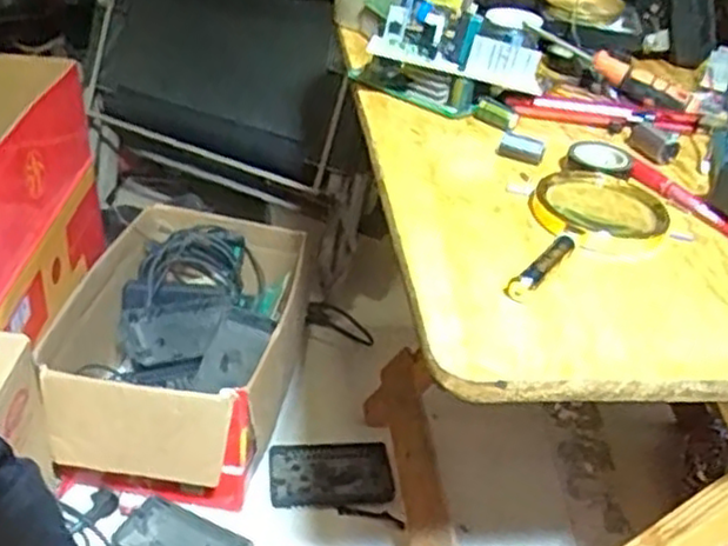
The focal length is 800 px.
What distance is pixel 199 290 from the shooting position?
1.125 metres

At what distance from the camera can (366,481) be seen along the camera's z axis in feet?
3.372

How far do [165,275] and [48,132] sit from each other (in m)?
0.242

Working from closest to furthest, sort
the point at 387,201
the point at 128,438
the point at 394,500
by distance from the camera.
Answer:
the point at 387,201, the point at 128,438, the point at 394,500

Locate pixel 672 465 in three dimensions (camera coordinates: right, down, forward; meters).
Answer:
(0.419, 0.262, 1.072)

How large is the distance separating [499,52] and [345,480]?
0.601m

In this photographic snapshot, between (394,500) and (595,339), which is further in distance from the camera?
(394,500)

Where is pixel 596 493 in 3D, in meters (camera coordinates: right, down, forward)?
(0.315, 0.298, 1.064)

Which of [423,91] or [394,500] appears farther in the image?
[394,500]

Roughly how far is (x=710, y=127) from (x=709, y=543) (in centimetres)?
34.5

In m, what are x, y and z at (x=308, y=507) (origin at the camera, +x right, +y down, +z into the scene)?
(-0.070, 0.297, 1.001)

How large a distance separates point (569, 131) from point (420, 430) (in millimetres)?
450

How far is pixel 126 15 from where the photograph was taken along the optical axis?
1.271 meters

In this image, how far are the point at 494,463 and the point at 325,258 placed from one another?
41.5 cm

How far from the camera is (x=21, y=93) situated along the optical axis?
104.1cm

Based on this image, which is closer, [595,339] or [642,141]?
[595,339]

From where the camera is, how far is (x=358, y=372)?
126.7 centimetres

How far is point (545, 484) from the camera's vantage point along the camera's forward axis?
108.1 cm

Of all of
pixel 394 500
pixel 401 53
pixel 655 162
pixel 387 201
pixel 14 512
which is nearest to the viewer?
pixel 14 512

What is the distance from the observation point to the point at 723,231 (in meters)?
0.541

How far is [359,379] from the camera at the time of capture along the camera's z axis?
126.2 centimetres

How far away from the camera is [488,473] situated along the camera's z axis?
1.112 meters

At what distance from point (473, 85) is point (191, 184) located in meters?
0.879
